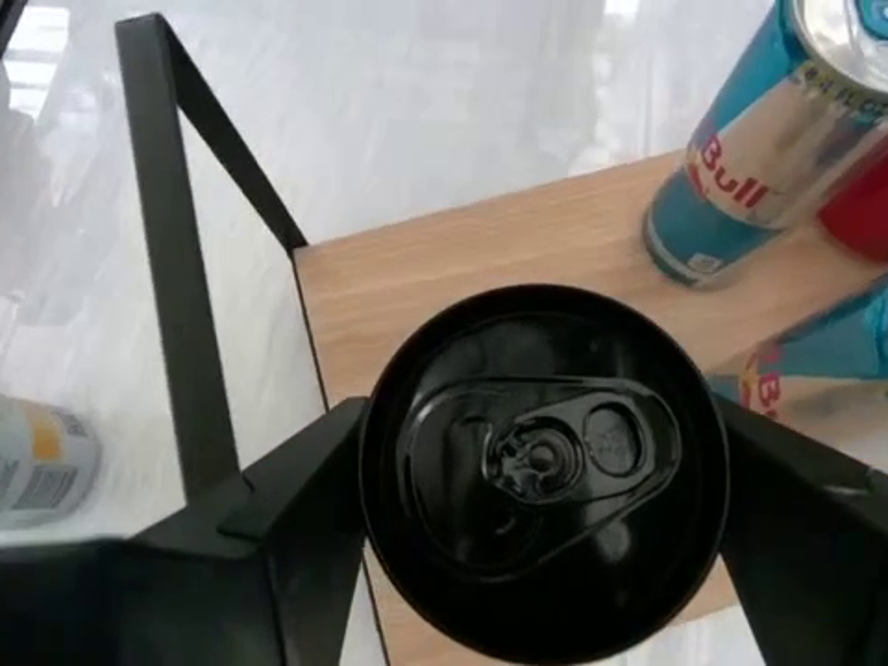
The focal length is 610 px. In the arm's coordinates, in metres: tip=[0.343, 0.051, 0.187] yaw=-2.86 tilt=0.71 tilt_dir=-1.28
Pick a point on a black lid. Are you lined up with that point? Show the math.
Black lid: pixel (542, 446)
Where the gripper would land, going straight down: (533, 435)
Error right in the picture ≈ 0.000 m
Error up in the picture ≈ -0.005 m
Picture right, in the arm's axes = (cos(yaw), sin(yaw)) = (cos(-2.86), sin(-2.86)) = (-0.961, -0.278)
Picture up, in the arm's axes = (-sin(yaw), cos(yaw)) = (0.278, -0.961)
Move = error right · picture right + error up · picture up = 0.000 · (-0.961, -0.278) + (-0.005) · (0.278, -0.961) = (-0.001, 0.005) m
Target = tip + move = (0.343, 0.051) + (-0.001, 0.005) = (0.342, 0.056) m
Length of the move = √((-0.001)² + 0.005²) = 0.005 m
Lined up (within 0.02 m)? 0.005 < 0.02, so yes
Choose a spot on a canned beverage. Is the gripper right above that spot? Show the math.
Canned beverage: pixel (851, 63)
Where the gripper would land, going straight down: (533, 435)
Error right in the picture ≈ 0.083 m
Error up in the picture ≈ 0.096 m
Picture right, in the arm's axes = (cos(yaw), sin(yaw)) = (cos(-2.86), sin(-2.86)) = (-0.961, -0.278)
Picture up, in the arm's axes = (-sin(yaw), cos(yaw)) = (0.278, -0.961)
Move = error right · picture right + error up · picture up = 0.083 · (-0.961, -0.278) + 0.096 · (0.278, -0.961) = (-0.053, -0.115) m
Target = tip + move = (0.343, 0.051) + (-0.053, -0.115) = (0.290, -0.064) m
Length of the move = √((-0.053)² + (-0.115)²) = 0.127 m
Lined up (within 0.02 m)? 0.127 ≥ 0.02, so no
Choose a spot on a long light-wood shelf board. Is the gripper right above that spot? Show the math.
Long light-wood shelf board: pixel (555, 232)
Where the gripper would land, going straight down: (533, 435)
Error right in the picture ≈ 0.024 m
Error up in the picture ≈ 0.116 m
Picture right, in the arm's axes = (cos(yaw), sin(yaw)) = (cos(-2.86), sin(-2.86)) = (-0.961, -0.278)
Picture up, in the arm's axes = (-sin(yaw), cos(yaw)) = (0.278, -0.961)
Move = error right · picture right + error up · picture up = 0.024 · (-0.961, -0.278) + 0.116 · (0.278, -0.961) = (0.009, -0.118) m
Target = tip + move = (0.343, 0.051) + (0.009, -0.118) = (0.352, -0.067) m
Length of the move = √(0.009² + (-0.118)²) = 0.118 m
Lined up (within 0.02 m)? 0.118 ≥ 0.02, so no
